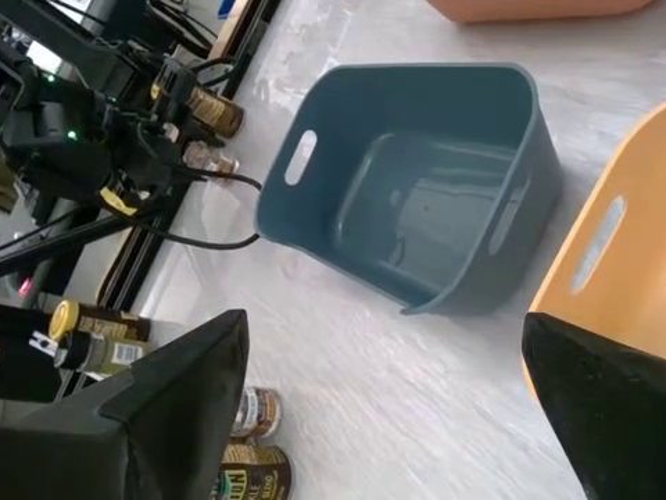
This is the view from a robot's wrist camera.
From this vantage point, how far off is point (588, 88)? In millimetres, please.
About 285 millimetres
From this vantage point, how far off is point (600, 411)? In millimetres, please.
About 79 millimetres
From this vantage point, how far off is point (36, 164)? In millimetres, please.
About 389 millimetres
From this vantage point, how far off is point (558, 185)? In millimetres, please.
About 264 millimetres
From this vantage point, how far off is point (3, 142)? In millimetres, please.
About 380 millimetres
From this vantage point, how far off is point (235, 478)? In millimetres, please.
About 323 millimetres
